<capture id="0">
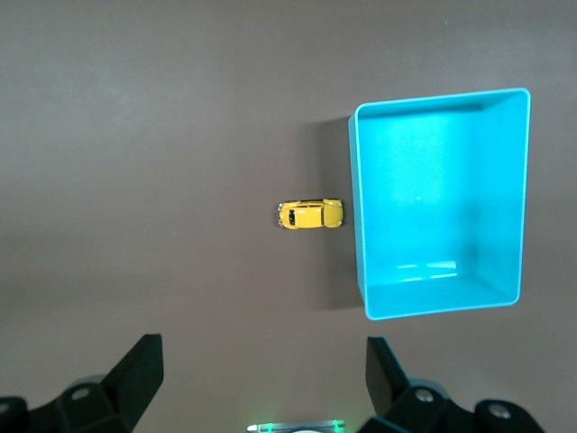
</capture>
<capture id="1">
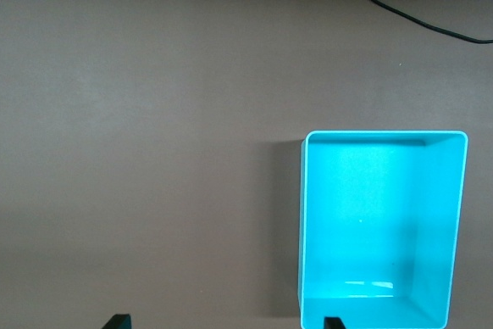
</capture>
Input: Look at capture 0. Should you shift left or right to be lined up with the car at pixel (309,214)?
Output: The answer is right.
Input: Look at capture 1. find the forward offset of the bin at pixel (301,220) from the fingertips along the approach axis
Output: Still 16 inches.
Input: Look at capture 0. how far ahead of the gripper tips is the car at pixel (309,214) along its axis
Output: 16 inches along the approach axis.
